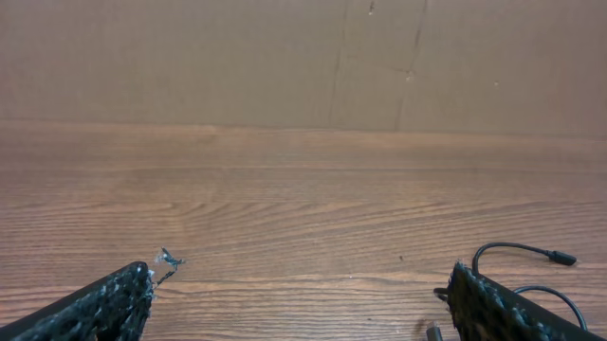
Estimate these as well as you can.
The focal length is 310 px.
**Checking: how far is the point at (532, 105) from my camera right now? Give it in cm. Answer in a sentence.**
The point at (532, 105) is at a depth of 67 cm.

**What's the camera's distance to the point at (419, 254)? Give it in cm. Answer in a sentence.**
Measured from the camera, the point at (419, 254) is 34 cm away.

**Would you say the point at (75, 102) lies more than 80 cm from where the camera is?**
nope

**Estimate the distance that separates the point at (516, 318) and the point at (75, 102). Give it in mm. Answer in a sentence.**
Measured in 3D, the distance from the point at (516, 318) to the point at (75, 102) is 692 mm.

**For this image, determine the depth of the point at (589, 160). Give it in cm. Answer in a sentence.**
The depth of the point at (589, 160) is 61 cm.

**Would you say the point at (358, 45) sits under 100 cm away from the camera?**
yep

